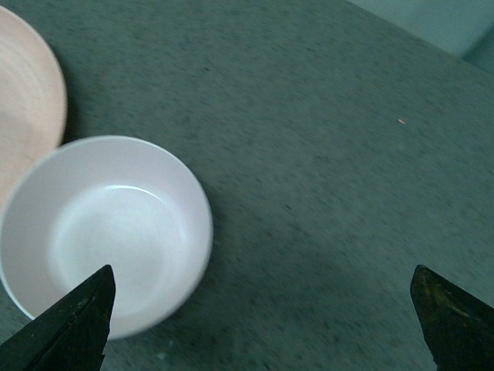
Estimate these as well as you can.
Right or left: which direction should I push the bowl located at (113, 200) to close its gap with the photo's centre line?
right
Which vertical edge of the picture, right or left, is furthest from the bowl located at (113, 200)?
right
